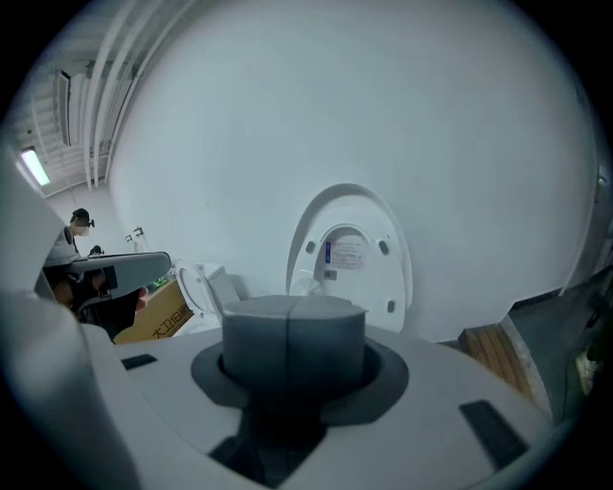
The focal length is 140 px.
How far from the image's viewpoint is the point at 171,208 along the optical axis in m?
0.844

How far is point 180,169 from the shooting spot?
2.216ft

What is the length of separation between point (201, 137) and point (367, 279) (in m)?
1.012

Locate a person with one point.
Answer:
(72, 252)

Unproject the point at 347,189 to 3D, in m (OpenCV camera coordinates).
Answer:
(0.140, -0.183, 0.430)

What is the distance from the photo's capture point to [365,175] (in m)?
0.435

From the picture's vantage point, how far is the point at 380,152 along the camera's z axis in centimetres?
38.9

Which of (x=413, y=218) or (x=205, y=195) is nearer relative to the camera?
(x=413, y=218)

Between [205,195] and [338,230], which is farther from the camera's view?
[205,195]

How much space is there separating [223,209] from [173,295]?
749mm

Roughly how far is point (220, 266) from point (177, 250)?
719 mm

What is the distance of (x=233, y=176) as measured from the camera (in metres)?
0.587

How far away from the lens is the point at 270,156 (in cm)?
50.2

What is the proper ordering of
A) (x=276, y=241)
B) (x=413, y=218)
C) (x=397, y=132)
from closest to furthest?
1. (x=397, y=132)
2. (x=413, y=218)
3. (x=276, y=241)

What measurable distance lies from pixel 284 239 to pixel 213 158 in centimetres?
54.6

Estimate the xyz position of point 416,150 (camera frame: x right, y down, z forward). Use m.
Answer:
(0.367, -0.315, 0.346)

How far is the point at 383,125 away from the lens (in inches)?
13.66

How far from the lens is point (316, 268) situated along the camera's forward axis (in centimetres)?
49.0
